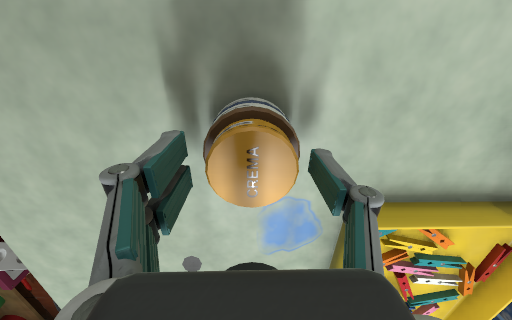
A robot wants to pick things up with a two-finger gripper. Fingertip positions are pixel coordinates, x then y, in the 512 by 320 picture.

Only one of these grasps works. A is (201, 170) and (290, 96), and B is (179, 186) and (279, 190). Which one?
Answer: A

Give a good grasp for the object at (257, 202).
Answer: [[192, 148], [309, 144]]

